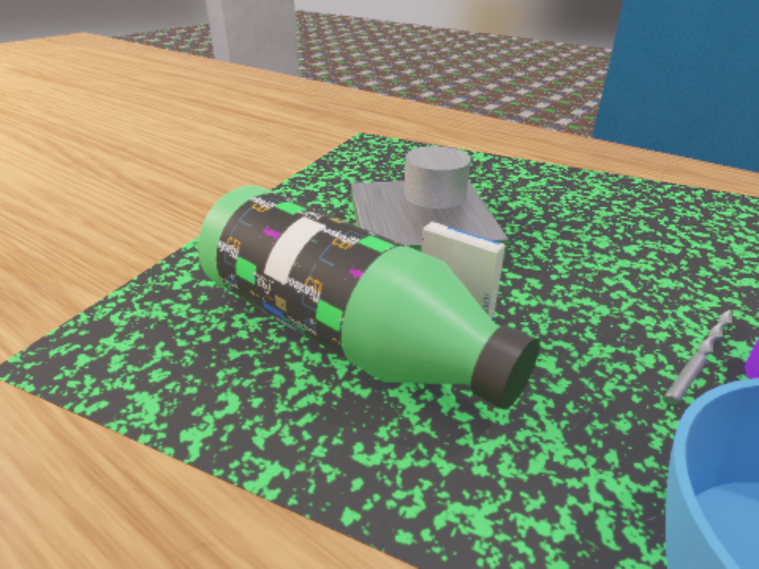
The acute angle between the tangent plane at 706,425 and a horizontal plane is 80 deg.
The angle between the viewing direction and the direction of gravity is 56 deg.
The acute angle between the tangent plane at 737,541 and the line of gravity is 90 deg.
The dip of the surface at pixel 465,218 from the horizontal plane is 0 deg.
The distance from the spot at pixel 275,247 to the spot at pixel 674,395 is 18 cm.
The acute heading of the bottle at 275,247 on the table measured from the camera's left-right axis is 40 deg.
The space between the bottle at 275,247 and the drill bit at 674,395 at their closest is 6 cm.
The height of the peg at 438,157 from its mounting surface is 3 cm.
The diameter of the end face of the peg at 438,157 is 4 cm.
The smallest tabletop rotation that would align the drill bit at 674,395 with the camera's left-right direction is 46 deg.
